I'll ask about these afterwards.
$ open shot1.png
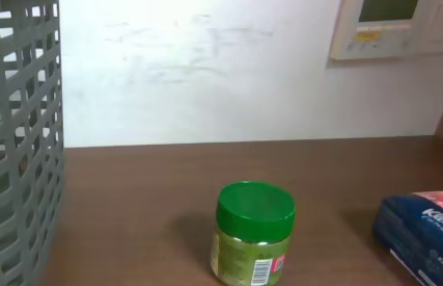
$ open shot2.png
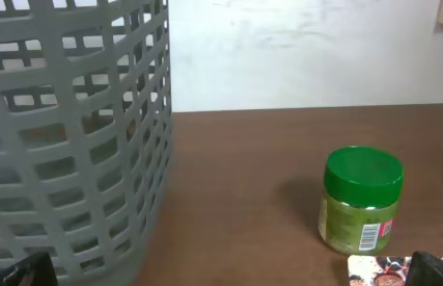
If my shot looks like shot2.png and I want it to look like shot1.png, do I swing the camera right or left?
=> right
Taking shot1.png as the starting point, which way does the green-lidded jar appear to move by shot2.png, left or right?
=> right
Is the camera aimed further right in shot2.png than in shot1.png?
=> no
